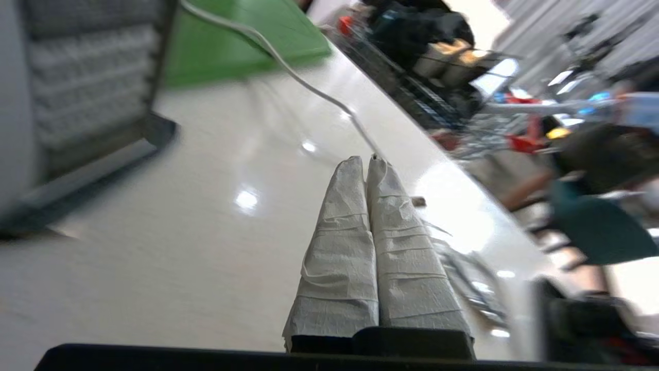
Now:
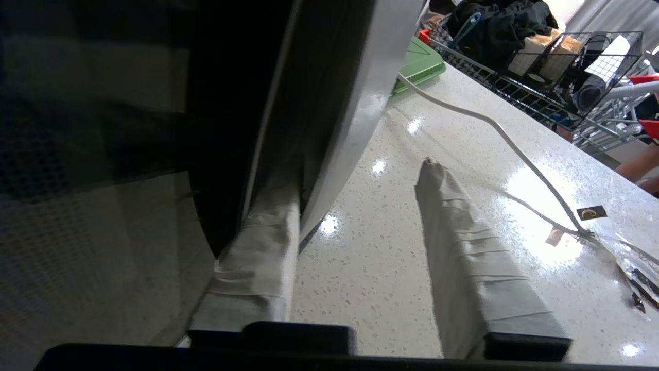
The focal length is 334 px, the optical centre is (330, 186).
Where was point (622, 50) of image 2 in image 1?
[507, 72]
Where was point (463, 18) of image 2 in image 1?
[380, 13]
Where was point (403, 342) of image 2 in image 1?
[193, 289]
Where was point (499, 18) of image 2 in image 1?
[411, 20]
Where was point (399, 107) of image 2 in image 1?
[270, 83]
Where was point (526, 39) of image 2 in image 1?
[429, 45]
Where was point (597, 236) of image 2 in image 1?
[421, 222]
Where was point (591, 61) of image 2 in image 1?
[476, 76]
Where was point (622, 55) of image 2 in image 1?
[503, 76]
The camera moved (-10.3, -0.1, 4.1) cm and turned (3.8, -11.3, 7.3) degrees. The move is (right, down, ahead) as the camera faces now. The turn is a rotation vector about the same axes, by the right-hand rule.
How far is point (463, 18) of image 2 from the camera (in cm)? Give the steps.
In image 1: (380, 13)
Lens distortion: small
With the camera's turn undone = (380, 13) rotated by (-3.8, 11.3, -7.3) degrees = (425, 24)
Parallax in x = 425 - 463 = -38 px
Pixels from centre = 425 - 330 = 95 px
Depth = (focal length * move right - pixels from centre * move ahead) / parallax = (334 * (-10.3) - 95 * 4.1) / (-38) = (-3440.2 - 389.5) / (-38) = -3829.7 / (-38) = 100.8 cm
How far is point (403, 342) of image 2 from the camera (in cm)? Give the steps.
In image 1: (193, 289)
Lens distortion: small
With the camera's turn undone = (193, 289) rotated by (-3.8, 11.3, -7.3) degrees = (277, 320)
Parallax in x = 277 - 403 = -126 px
Pixels from centre = 277 - 330 = -53 px
Depth = (focal length * move right - pixels from centre * move ahead) / parallax = (334 * (-10.3) - (-53) * 4.1) / (-126) = (-3440.2 - (-217.3)) / (-126) = -3222.9 / (-126) = 25.6 cm
